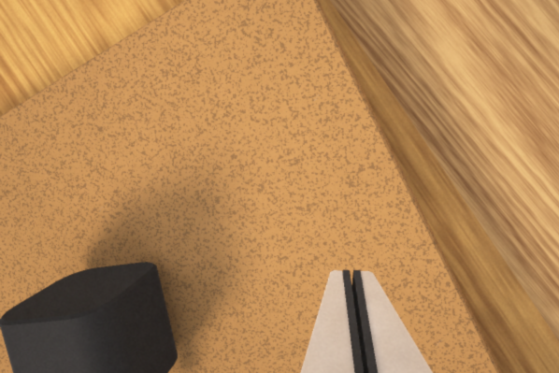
> Give me the depth of the box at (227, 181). In cm, please.
15.6 cm
> Quick check: fingertips to the plug, along the approach axis, how far? In cm, please.
1.1 cm
> Work out how far left or right point (308, 293) is from the claw. In cm, please.
1.0 cm left
> nearest to the jaws — point (29, 61) or point (21, 318)?
point (21, 318)
